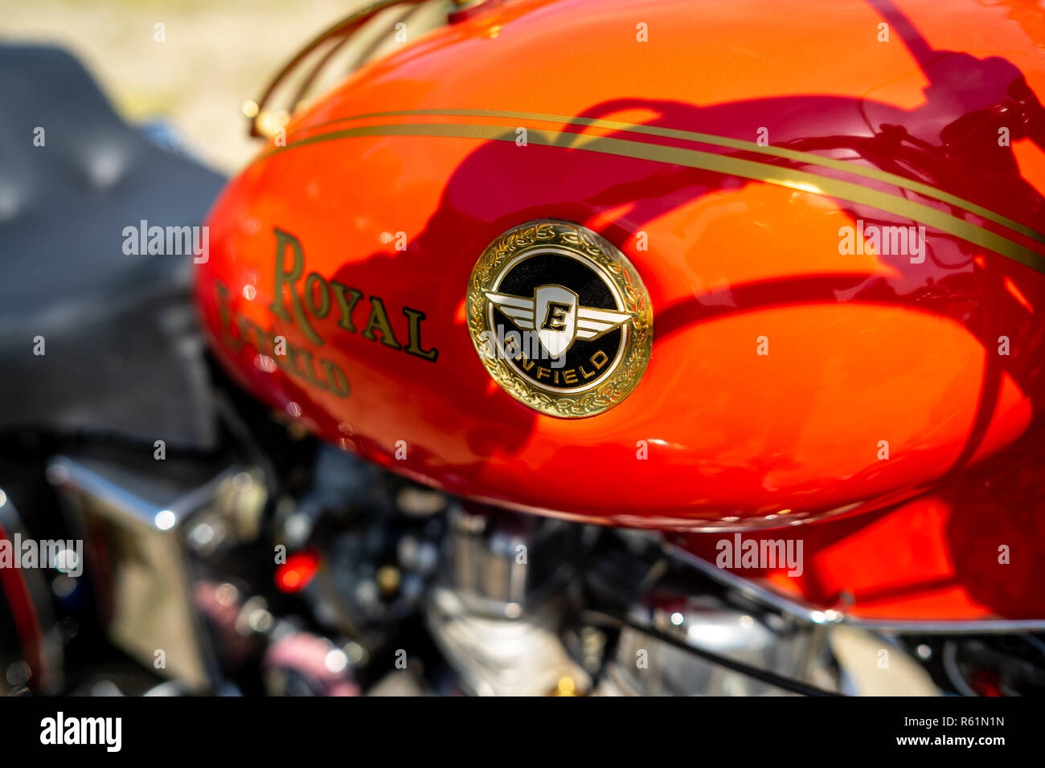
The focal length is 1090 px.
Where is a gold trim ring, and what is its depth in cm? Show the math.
Location: (598, 266)
Edge pixels: (506, 232), (620, 402)
Size in pixels = √((620 − 506)² + (402 − 232)²) = 205 px
Actual size ≈ 8.3 cm
Distance = focal length × actual size ÷ size in pixels = 1090 × 8.3 ÷ 205 = 44.1 cm
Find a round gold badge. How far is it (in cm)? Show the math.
Location: (559, 318)
Edge pixels: (505, 232), (616, 403)
Size in pixels = √((616 − 505)² + (403 − 232)²) = 204 px
Actual size ≈ 8.3 cm
Distance = focal length × actual size ÷ size in pixels = 1090 × 8.3 ÷ 204 = 44.3 cm
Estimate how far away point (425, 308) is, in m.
0.476
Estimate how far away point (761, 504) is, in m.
0.468
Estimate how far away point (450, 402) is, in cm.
48.6
